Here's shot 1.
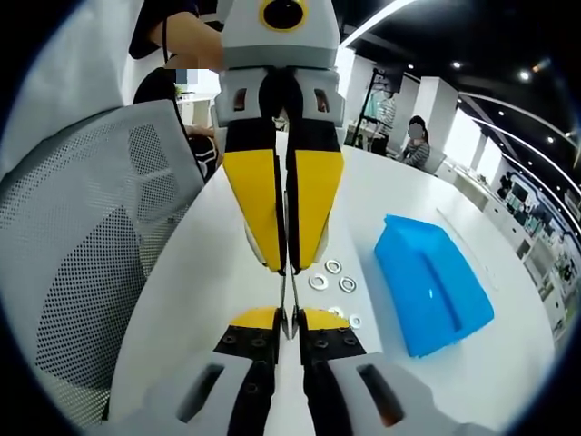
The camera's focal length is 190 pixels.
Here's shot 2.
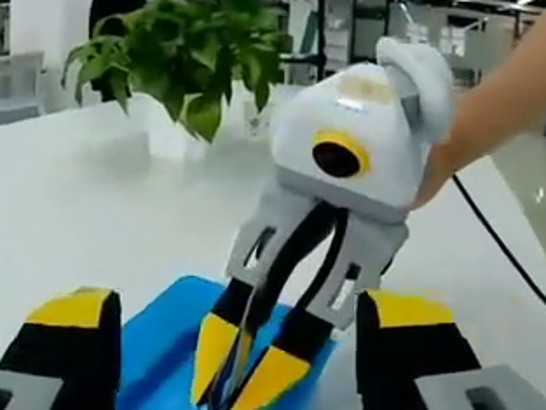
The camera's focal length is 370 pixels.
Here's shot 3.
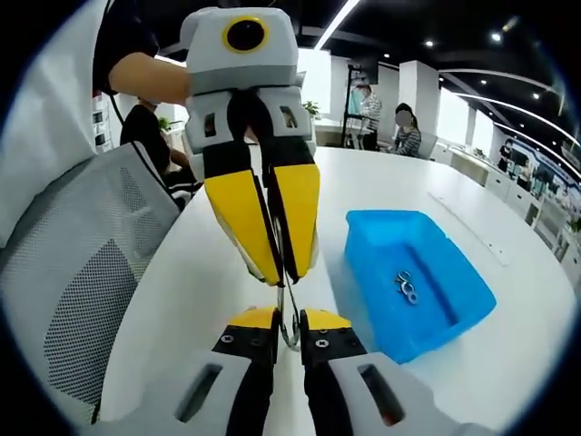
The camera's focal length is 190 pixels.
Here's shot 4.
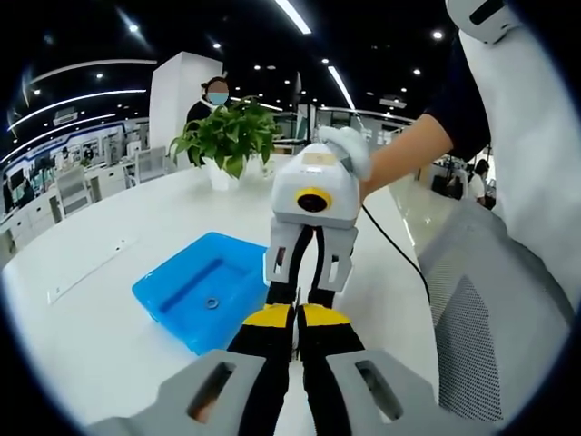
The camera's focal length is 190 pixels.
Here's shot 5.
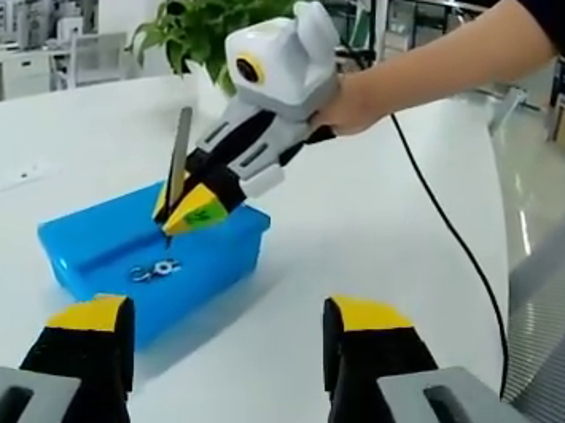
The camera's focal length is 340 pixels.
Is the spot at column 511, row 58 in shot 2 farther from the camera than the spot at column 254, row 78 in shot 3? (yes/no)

Yes

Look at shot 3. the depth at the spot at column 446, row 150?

2135 mm

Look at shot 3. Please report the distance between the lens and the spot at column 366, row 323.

148 mm

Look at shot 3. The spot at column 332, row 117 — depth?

3922 mm

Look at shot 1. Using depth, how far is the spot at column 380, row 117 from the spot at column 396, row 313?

2137 mm

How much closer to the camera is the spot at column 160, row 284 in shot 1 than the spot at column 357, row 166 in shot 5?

423 mm

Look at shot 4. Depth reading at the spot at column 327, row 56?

2744 mm

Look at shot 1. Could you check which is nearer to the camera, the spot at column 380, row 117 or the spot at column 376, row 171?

The spot at column 376, row 171

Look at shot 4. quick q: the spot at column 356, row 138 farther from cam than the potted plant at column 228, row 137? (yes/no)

No

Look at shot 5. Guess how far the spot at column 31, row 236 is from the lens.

280 mm

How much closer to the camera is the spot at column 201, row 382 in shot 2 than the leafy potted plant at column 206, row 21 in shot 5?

395 mm

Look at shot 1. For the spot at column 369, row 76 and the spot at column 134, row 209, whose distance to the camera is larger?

The spot at column 369, row 76

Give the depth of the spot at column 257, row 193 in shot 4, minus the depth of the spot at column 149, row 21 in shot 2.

106 mm

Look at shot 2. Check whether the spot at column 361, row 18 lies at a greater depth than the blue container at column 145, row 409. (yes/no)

Yes

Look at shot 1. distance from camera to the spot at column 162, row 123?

204 mm

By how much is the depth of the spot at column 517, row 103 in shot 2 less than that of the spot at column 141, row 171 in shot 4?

1648 mm

